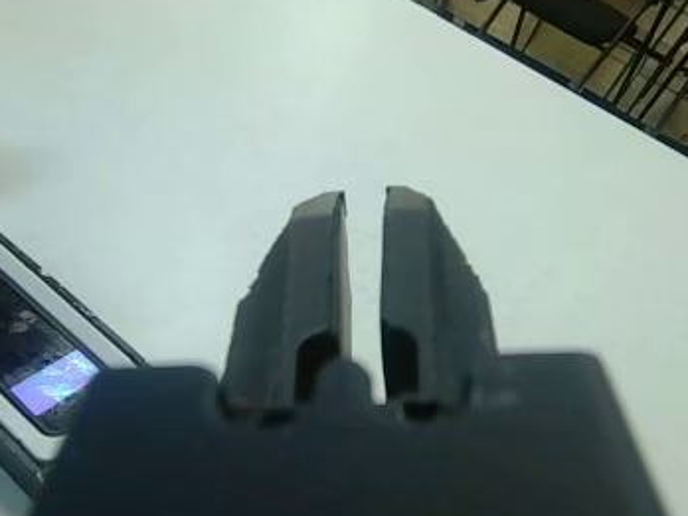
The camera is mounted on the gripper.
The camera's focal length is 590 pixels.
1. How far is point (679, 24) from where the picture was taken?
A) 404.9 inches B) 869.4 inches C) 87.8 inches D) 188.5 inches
C
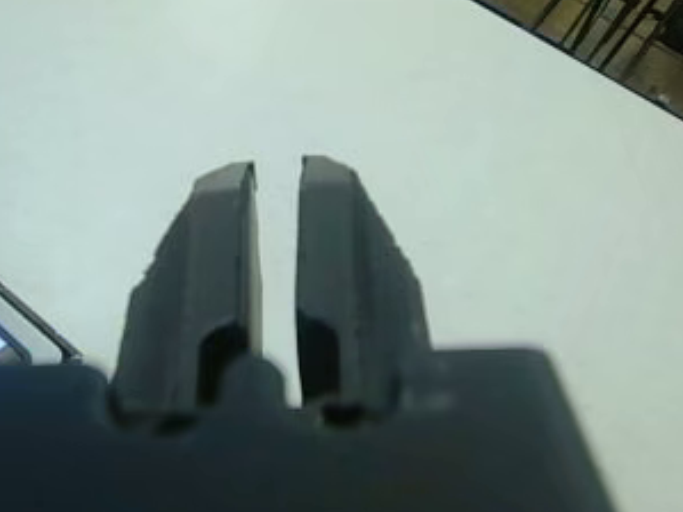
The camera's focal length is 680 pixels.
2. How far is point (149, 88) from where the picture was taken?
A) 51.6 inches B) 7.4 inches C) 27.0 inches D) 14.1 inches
D
